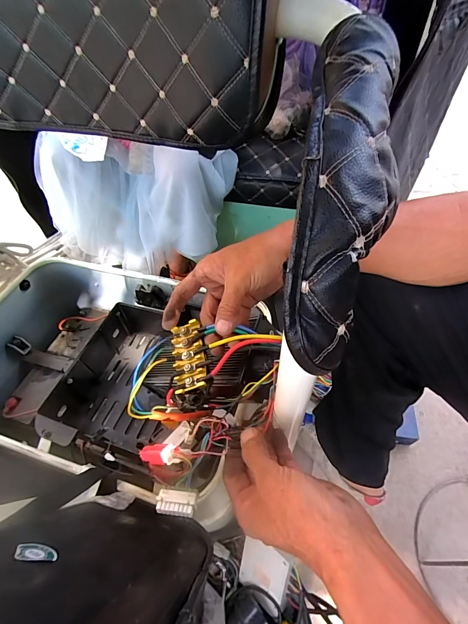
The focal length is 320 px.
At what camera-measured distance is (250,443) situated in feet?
0.979

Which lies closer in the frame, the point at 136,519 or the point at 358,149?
the point at 358,149

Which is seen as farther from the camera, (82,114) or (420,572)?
(420,572)

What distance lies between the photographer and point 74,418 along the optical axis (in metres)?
0.488

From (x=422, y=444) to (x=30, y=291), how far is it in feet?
3.322

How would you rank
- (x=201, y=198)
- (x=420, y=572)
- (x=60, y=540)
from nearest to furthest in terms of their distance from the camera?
1. (x=60, y=540)
2. (x=201, y=198)
3. (x=420, y=572)

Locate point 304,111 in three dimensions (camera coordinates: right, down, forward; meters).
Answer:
(0.139, -0.396, 0.637)

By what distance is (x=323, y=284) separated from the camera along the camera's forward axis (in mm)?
189

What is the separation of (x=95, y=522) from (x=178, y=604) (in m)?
0.120

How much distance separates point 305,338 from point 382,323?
0.831ft

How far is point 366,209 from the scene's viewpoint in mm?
183

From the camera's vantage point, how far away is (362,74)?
20.9 cm

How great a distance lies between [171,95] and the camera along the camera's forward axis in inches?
12.41

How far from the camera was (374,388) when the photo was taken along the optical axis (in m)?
0.467

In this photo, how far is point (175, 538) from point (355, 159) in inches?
13.90

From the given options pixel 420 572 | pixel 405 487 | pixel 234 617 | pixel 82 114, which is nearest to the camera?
pixel 82 114

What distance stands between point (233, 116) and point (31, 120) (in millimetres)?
256

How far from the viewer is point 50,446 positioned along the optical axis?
397 millimetres

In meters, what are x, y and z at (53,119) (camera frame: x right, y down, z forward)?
(-0.212, -0.226, 0.379)

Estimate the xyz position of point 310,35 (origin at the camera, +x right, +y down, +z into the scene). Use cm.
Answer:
(6.7, -24.3, 28.2)

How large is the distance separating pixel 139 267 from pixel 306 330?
0.558 m

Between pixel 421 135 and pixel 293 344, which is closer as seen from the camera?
pixel 293 344

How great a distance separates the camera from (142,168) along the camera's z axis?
623mm
